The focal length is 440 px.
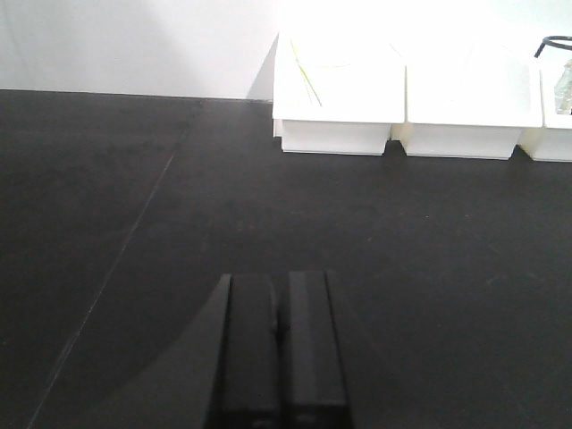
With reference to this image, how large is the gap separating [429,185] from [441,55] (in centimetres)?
29.2

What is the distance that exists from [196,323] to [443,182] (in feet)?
1.504

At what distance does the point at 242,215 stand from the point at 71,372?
0.657ft

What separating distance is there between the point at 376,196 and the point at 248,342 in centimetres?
39.8

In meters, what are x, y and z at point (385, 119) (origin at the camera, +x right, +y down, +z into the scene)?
(0.125, -0.086, 0.510)

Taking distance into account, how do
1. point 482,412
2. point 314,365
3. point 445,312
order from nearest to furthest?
point 314,365
point 482,412
point 445,312

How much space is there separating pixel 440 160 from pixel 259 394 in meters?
0.521

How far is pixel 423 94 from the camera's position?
51.8 centimetres

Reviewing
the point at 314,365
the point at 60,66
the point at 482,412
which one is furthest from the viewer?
the point at 60,66

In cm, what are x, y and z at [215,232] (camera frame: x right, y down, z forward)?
(-5.5, 3.5, 40.3)

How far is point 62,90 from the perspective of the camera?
0.737m

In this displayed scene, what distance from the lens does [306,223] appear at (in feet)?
1.376

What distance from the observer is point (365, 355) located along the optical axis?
81 millimetres

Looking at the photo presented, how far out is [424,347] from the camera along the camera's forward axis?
30.1 cm

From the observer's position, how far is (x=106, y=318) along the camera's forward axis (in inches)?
12.31

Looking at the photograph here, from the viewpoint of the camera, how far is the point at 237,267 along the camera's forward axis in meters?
0.363

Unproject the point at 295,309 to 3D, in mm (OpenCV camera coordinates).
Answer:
(4, 25, 94)

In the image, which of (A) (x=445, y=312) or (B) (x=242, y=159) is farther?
(B) (x=242, y=159)

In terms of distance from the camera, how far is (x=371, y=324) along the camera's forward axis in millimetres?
315

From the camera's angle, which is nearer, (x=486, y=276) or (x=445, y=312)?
(x=445, y=312)

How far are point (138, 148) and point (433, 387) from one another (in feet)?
1.395

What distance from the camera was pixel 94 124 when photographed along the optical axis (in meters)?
0.613

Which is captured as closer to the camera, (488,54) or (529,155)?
(529,155)
